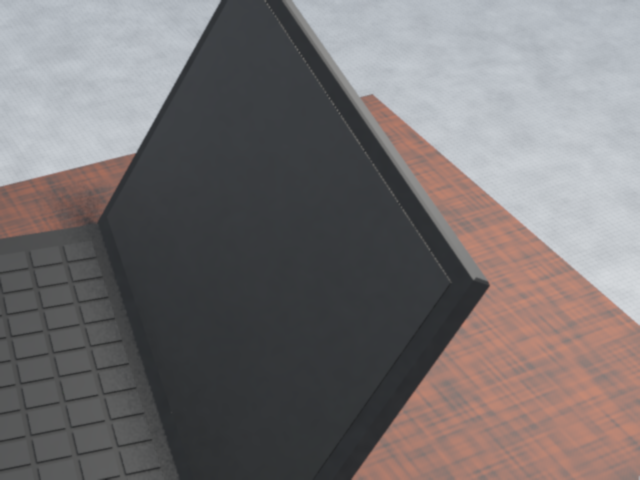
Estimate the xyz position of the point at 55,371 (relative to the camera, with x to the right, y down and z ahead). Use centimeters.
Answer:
(-13.4, 6.6, 65.1)

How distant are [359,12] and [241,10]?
1.766 m

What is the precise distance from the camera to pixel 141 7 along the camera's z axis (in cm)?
240.5

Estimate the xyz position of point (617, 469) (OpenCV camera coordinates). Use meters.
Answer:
(0.144, 0.111, 0.622)

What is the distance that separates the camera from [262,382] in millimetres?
556

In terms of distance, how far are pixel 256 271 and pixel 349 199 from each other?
70 mm

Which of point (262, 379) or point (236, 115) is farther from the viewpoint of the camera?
point (236, 115)

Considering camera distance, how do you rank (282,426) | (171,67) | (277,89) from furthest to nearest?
(171,67)
(277,89)
(282,426)

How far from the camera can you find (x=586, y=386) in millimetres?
670

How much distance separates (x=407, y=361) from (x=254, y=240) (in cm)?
14.2

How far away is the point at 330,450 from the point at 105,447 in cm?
15.0

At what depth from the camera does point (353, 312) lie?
51.4cm

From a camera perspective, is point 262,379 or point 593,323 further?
point 593,323

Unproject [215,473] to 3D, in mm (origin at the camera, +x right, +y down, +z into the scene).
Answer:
(-46, 103, 567)

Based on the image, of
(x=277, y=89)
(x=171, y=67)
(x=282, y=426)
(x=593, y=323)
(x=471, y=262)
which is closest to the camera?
(x=471, y=262)

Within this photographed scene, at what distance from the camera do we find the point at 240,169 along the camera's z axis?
2.059 ft

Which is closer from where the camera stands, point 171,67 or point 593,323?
point 593,323

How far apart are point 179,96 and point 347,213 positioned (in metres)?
0.207

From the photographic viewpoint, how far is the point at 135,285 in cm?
69.0

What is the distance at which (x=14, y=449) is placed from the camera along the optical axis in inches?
23.78

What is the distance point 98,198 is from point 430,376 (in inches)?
9.94

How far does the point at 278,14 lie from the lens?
2.104 feet

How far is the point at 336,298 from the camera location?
52.7cm
